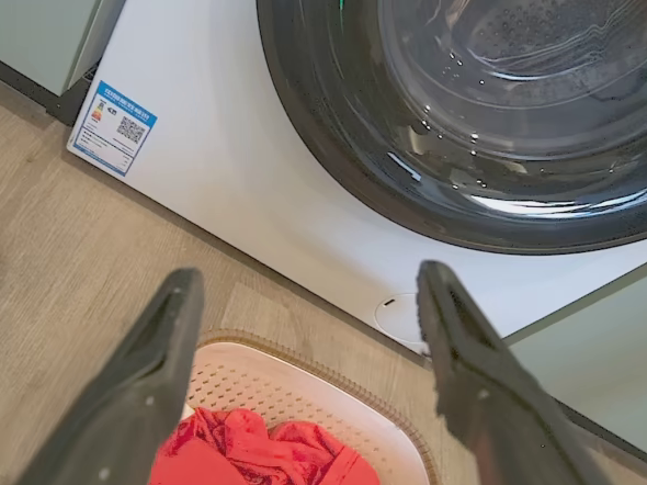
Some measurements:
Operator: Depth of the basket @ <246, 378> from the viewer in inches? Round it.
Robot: 20 in.
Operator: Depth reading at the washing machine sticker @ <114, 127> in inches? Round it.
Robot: 24 in.
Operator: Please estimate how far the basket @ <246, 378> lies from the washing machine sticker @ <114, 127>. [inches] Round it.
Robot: 12 in.
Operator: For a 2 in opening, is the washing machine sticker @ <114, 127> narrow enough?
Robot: No.
